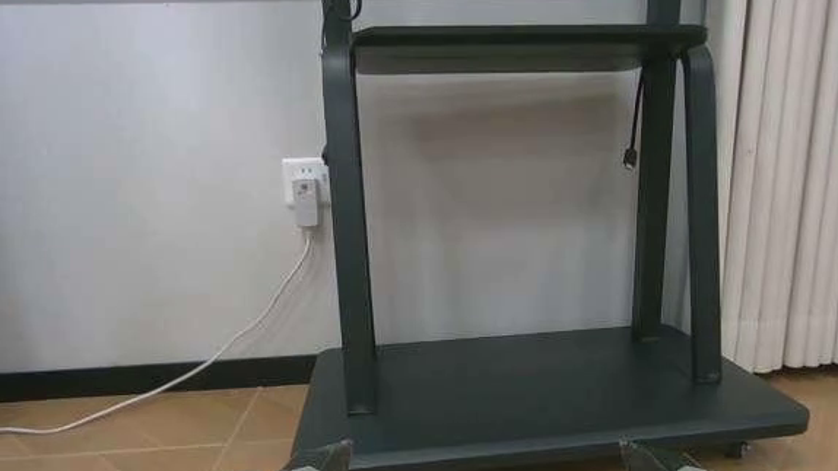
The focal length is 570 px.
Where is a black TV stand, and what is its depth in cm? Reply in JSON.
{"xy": [427, 409], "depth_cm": 82.0}
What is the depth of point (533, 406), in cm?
81.5
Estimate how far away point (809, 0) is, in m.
0.889
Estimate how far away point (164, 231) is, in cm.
103.4
